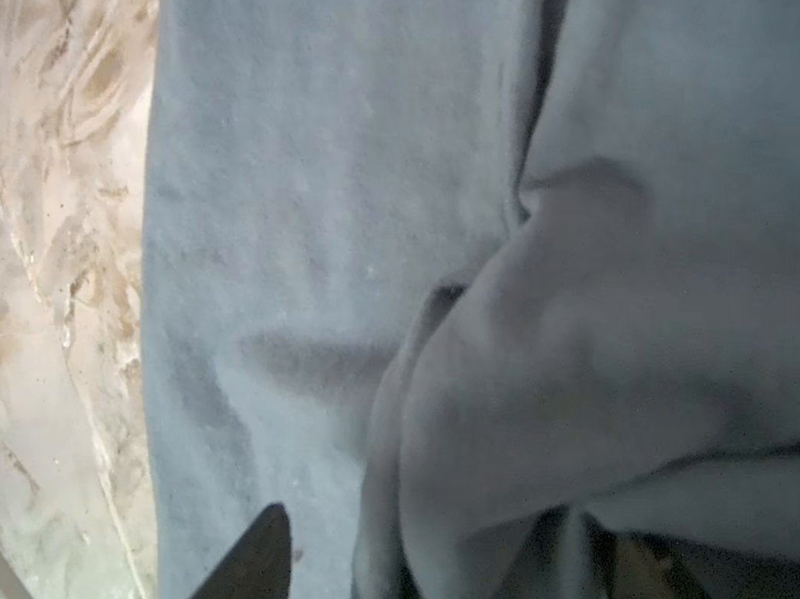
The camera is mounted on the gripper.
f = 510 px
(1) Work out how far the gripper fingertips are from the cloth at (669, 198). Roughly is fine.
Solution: 7 cm from the fingertips.
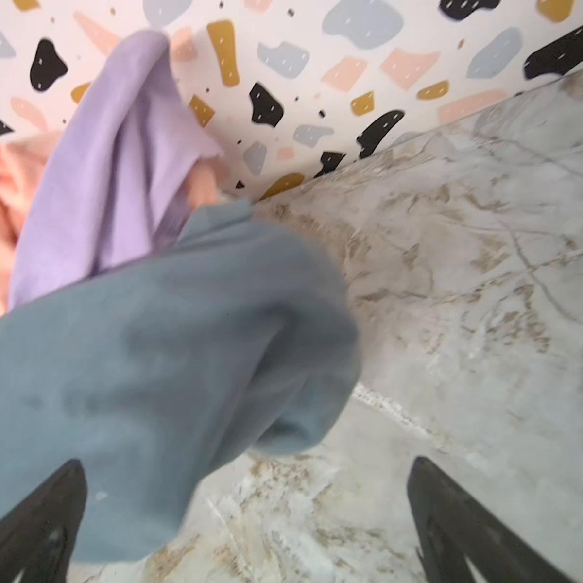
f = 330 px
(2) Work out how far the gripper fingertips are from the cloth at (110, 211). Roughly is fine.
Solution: 14 cm from the fingertips.
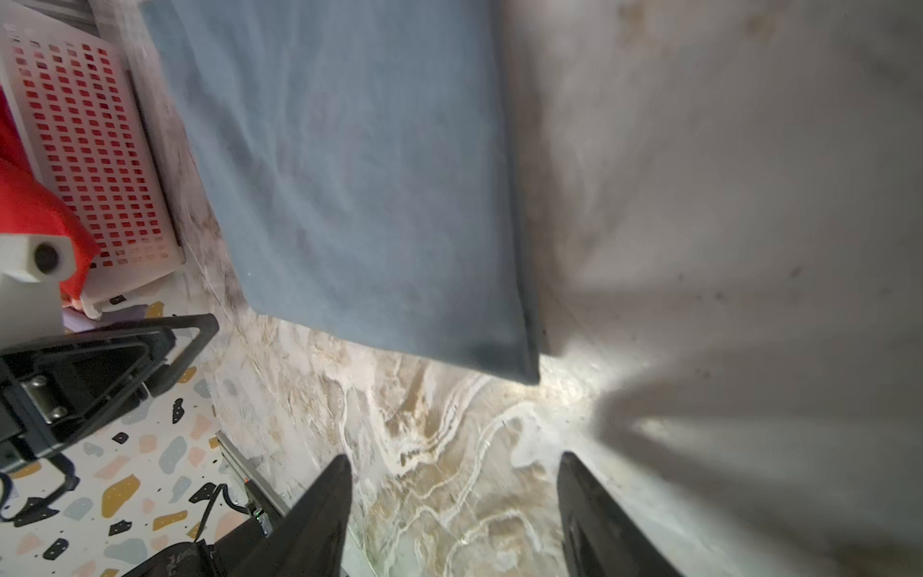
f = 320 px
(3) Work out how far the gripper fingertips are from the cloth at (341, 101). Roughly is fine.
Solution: 12 cm from the fingertips.
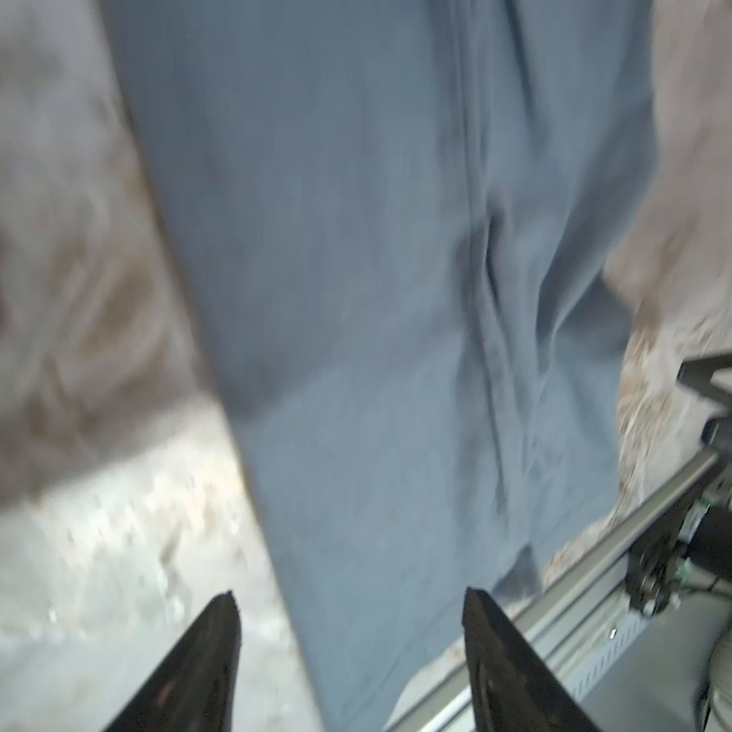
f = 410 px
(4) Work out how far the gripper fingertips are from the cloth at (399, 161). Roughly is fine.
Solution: 14 cm from the fingertips.
